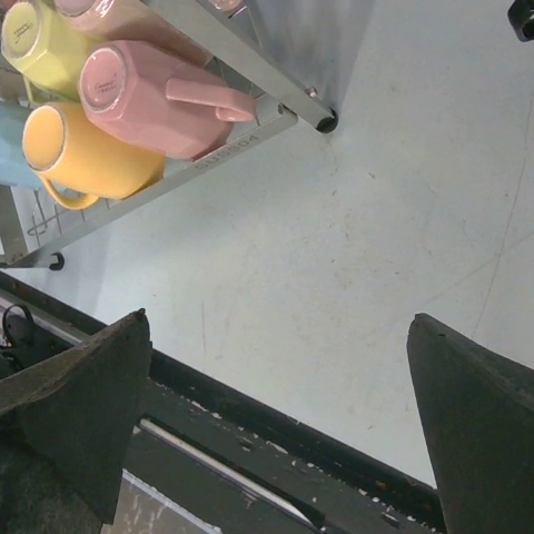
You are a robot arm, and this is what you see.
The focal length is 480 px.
Would you say the claw sits to the left of the yellow mug at (77, 158)? Answer in JSON.
Answer:
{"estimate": false}
Is the straight-line distance between the gripper's fingertips and the pink mug at (156, 100) at most 8 in? Answer in JSON.
Answer:
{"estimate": false}
